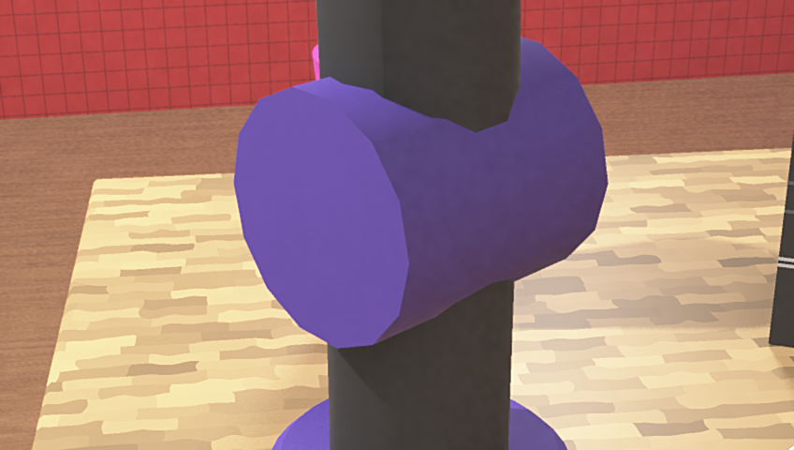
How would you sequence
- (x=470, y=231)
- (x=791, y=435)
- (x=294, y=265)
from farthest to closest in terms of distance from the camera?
1. (x=791, y=435)
2. (x=294, y=265)
3. (x=470, y=231)

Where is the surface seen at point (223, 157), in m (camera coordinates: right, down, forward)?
(-0.420, -0.162, 3.296)

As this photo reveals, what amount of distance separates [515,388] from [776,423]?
95mm

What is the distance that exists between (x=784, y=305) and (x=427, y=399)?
0.712 ft

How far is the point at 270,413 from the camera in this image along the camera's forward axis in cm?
49.8

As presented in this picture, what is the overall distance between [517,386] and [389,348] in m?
0.16

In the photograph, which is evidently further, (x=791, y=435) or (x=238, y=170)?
(x=791, y=435)

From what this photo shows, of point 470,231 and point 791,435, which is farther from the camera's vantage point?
point 791,435

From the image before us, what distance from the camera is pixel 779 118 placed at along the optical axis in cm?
354.9

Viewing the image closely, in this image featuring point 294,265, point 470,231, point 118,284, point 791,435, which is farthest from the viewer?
point 118,284

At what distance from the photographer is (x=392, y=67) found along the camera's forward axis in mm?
338

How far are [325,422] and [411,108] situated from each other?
12.7cm

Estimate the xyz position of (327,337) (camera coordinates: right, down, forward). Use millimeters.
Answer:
(-19, 30, 364)

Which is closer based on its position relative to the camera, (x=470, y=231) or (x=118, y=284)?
(x=470, y=231)

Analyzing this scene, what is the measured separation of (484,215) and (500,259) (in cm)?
1.8

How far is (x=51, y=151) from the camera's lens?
3.34 m

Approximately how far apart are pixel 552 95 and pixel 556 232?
0.04 m

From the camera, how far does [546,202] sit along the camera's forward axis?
0.36 metres

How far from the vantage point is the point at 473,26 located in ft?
1.10

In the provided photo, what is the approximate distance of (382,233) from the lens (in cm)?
33.4

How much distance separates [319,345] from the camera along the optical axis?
546mm

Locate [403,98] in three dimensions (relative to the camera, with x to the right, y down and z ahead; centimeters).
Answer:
(0.2, -3.2, 34.1)

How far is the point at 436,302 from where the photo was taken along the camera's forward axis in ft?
1.15
